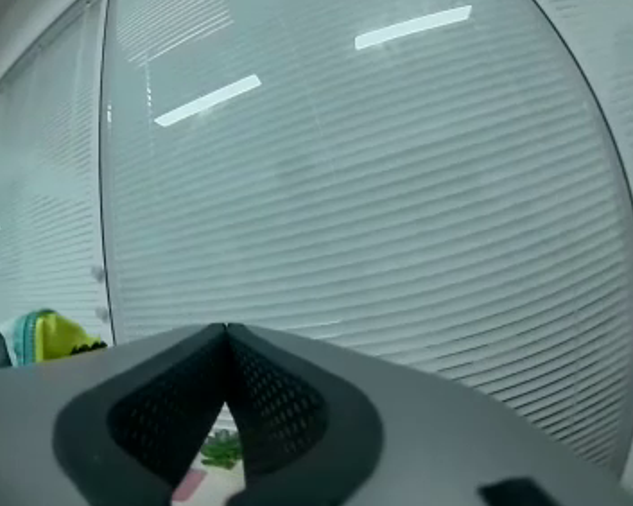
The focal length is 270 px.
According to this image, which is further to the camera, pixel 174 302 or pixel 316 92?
pixel 174 302

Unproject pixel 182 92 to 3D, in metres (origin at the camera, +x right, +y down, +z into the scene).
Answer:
(-0.286, -0.357, 0.481)

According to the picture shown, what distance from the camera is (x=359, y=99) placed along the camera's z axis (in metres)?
0.436

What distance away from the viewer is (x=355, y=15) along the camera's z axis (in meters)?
0.423

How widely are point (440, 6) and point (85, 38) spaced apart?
111.5cm

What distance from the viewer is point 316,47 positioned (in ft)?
1.440

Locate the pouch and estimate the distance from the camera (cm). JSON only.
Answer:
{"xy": [54, 332], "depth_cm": 14.4}

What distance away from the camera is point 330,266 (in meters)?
0.459

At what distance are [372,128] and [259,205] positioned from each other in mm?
236

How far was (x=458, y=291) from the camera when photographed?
0.434 m

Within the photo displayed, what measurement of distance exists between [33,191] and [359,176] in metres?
0.996

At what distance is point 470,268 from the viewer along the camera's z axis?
429mm

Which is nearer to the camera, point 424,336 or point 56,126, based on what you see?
point 424,336

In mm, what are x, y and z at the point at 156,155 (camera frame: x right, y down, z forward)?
(-343, -209, 494)

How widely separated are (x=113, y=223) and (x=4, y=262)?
2.195 feet

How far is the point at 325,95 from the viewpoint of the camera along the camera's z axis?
0.443 m

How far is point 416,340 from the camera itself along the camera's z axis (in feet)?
1.461

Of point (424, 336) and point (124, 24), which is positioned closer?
point (424, 336)
